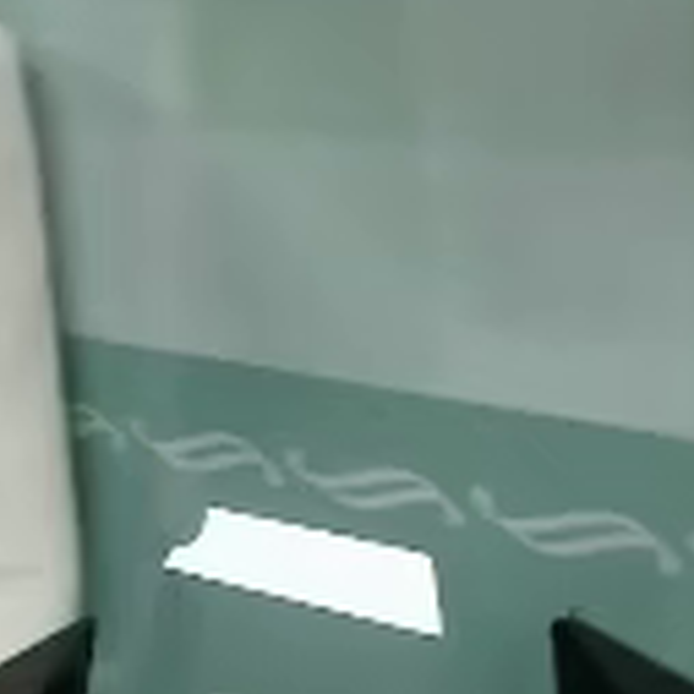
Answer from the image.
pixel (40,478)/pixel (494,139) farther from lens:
Pixel (40,478).
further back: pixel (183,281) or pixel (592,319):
Pixel (183,281).
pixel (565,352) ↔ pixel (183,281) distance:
7.3 centimeters.
